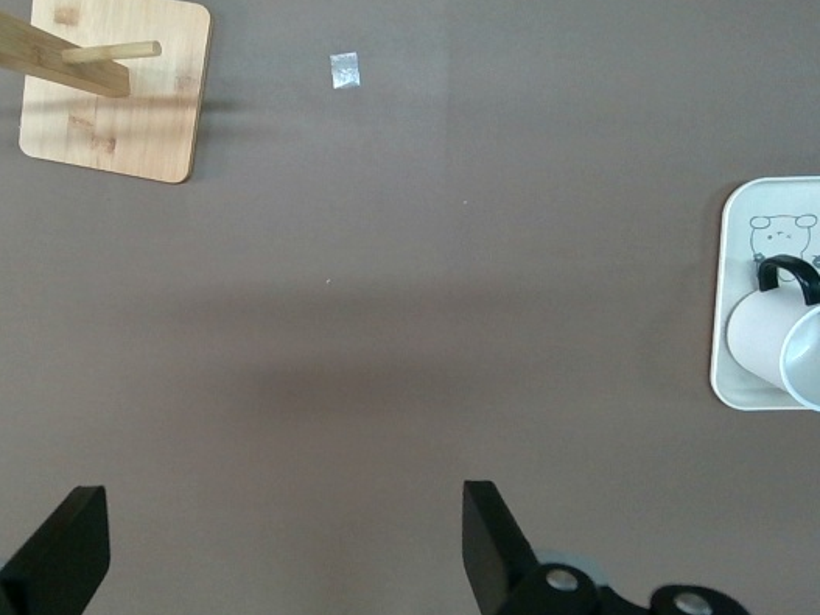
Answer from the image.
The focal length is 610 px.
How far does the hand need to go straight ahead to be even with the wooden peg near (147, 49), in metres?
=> 0.240 m
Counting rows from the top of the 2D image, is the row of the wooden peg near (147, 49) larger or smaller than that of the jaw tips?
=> smaller
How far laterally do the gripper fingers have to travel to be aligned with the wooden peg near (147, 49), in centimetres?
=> 10.6 cm to the left
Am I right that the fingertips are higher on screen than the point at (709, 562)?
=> yes
